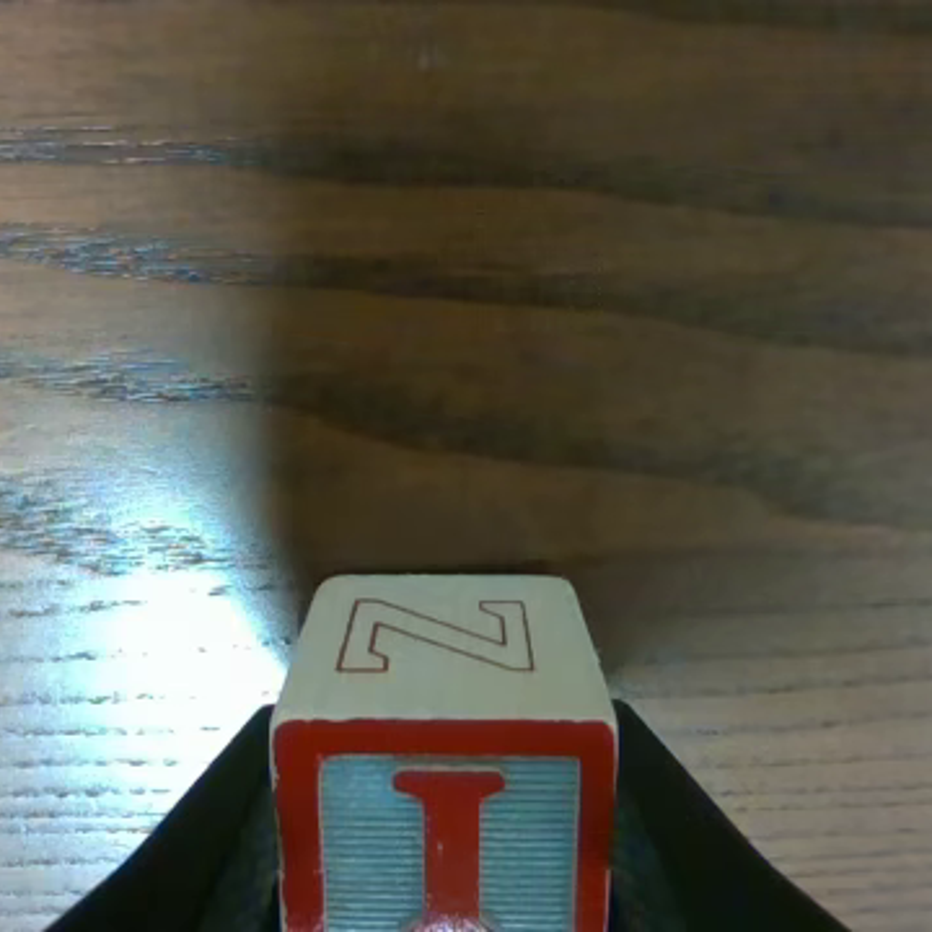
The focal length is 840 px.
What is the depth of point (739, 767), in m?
0.11
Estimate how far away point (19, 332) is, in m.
0.09
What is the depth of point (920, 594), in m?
0.10
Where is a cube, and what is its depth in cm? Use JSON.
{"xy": [446, 721], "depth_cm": 7.2}
